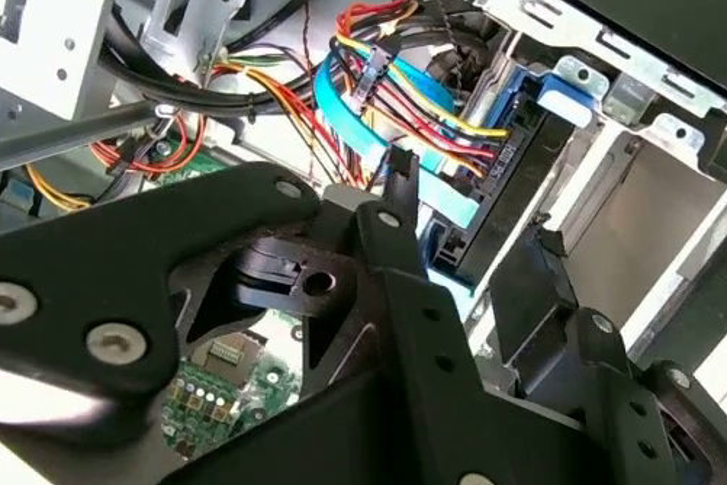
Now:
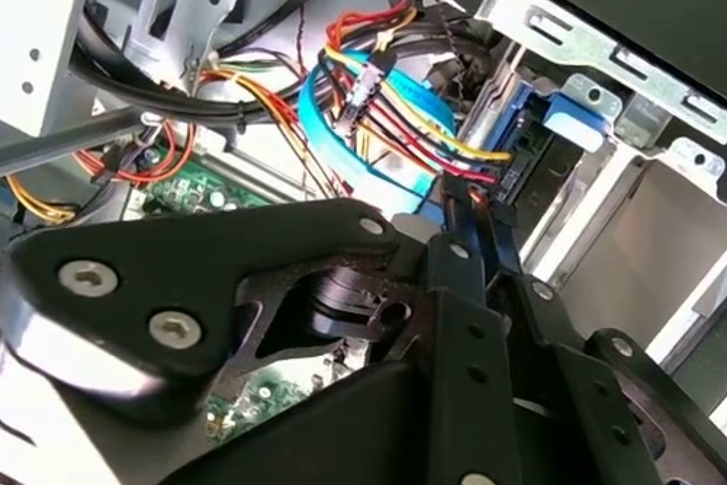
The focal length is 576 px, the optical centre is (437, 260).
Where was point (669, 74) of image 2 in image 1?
[650, 53]
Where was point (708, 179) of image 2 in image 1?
[689, 152]
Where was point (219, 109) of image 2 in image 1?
[231, 101]
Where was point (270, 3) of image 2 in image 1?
[276, 1]
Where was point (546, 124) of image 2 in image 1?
[539, 102]
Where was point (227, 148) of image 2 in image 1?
[235, 141]
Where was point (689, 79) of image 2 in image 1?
[669, 57]
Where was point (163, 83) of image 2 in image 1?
[177, 76]
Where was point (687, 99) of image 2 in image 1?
[667, 76]
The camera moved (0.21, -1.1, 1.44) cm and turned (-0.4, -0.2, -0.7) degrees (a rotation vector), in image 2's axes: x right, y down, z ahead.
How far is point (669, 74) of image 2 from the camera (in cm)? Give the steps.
In image 1: (650, 53)
Lens distortion: small
Corrected for the turn = (650, 53) rotated by (0.4, 0.2, 0.7) degrees = (655, 51)
Disparity in y = 51 − 74 = -23 px
Pixels from centre = 51 − 260 = -209 px
Depth = (focal length × move down − pixels from centre × move ahead) / disparity = (576 × (-1.1) − (-209) × 1.44) / (-23) = (-633.6 − (-300.96)) / (-23) = -332.64 / (-23) = 14.5 cm
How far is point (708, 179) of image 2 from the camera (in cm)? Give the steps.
In image 1: (689, 152)
Lens distortion: small
Corrected for the turn = (689, 152) rotated by (0.4, 0.2, 0.7) degrees = (693, 151)
Disparity in y = 151 − 179 = -28 px
Pixels from centre = 151 − 260 = -109 px
Depth = (focal length × move down − pixels from centre × move ahead) / disparity = (576 × (-1.1) − (-109) × 1.44) / (-28) = (-633.6 − (-156.96)) / (-28) = -476.64 / (-28) = 17.0 cm
